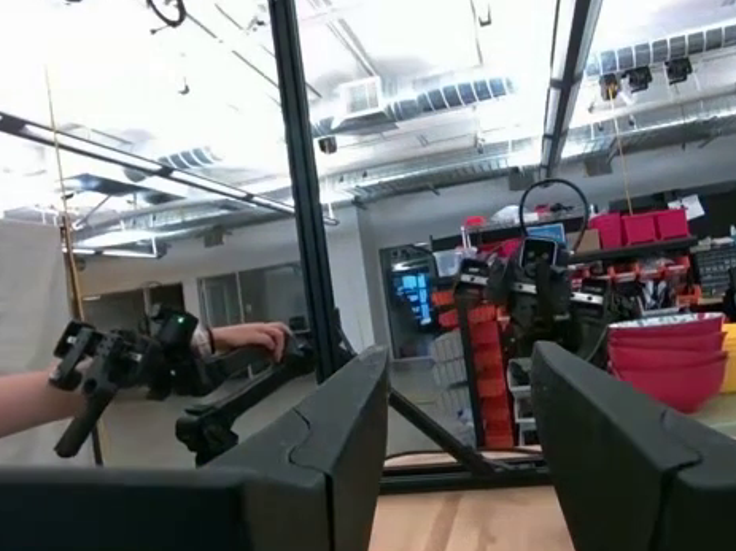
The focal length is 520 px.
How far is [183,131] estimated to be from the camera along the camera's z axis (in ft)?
13.156

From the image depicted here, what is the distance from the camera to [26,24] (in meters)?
2.777

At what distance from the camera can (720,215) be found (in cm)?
367.5

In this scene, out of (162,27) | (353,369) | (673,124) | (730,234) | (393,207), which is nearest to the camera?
(353,369)

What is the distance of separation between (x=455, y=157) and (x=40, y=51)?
306.7cm

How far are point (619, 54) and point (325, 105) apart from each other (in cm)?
207.4

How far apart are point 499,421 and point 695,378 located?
7.063 feet

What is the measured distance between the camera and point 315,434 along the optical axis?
0.218ft

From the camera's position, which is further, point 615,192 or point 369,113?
point 615,192

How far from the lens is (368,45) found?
3310mm

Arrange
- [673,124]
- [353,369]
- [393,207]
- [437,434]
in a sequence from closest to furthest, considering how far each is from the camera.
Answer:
[353,369], [437,434], [673,124], [393,207]

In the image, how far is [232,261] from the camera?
503.9 cm

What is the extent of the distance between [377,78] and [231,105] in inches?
42.58

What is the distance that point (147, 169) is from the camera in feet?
13.973

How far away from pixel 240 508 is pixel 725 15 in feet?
13.692

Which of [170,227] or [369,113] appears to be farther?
[170,227]

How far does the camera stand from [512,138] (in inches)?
177.78

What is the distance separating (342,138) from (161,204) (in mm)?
1830

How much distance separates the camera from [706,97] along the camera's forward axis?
3736 millimetres

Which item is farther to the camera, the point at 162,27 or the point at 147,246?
the point at 147,246

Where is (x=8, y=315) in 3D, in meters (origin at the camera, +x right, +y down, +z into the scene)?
(-1.412, 0.157, 2.115)

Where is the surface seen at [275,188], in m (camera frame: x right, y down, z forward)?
(-0.855, -0.822, 4.906)

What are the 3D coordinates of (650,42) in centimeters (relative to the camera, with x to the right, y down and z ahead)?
(187.3, -154.8, 324.2)
